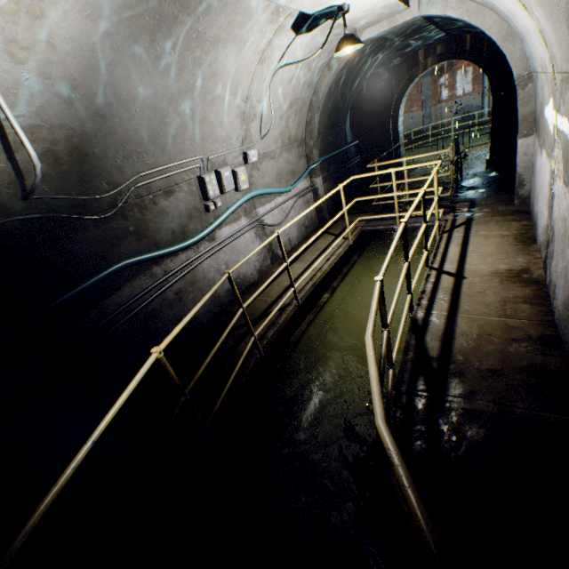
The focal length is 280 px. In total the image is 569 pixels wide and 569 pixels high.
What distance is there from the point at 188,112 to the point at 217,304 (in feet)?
9.82

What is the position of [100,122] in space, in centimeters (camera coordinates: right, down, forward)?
(-191, -168, 294)

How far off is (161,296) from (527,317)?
15.0 feet

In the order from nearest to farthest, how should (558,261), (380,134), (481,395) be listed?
(481,395) → (558,261) → (380,134)

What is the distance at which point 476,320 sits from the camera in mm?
3303

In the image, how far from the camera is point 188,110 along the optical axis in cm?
390

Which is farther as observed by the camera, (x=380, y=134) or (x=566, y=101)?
(x=380, y=134)

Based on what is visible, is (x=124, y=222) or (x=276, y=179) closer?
(x=124, y=222)

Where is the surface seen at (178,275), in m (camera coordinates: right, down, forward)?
(-1.65, -0.14, 4.41)

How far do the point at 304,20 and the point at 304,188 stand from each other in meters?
3.54

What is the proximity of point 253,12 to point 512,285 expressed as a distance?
4642 mm

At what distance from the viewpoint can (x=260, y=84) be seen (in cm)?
476

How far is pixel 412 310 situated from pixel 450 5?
5168 millimetres

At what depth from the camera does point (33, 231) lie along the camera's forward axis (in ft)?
8.69

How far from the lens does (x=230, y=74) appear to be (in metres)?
4.07

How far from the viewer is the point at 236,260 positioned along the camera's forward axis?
554cm

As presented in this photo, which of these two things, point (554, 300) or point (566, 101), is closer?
point (566, 101)

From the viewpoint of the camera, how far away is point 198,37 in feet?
10.5

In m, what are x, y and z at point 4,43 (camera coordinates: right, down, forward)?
(-1.88, -1.62, 1.91)

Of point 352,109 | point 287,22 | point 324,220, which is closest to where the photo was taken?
point 287,22

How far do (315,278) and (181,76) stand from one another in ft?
11.7

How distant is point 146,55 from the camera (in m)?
2.89

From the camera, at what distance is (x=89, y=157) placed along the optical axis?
2.99 metres
